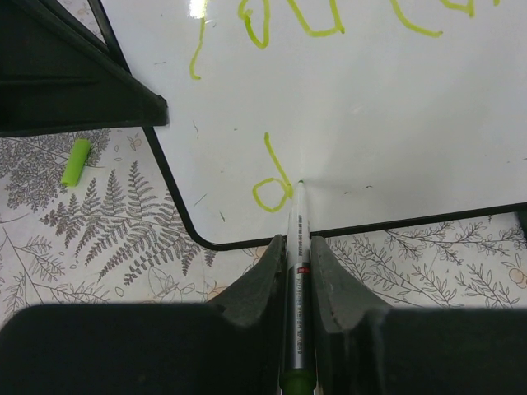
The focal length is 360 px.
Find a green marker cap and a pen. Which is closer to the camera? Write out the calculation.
Green marker cap: pixel (81, 144), depth: about 30.8 cm
Pen: pixel (297, 376), depth: about 8.9 cm
Comparison: 8.9 < 30.8
Closer: pen
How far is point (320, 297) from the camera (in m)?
0.09
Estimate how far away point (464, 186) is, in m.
0.21
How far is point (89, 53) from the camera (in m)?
0.17
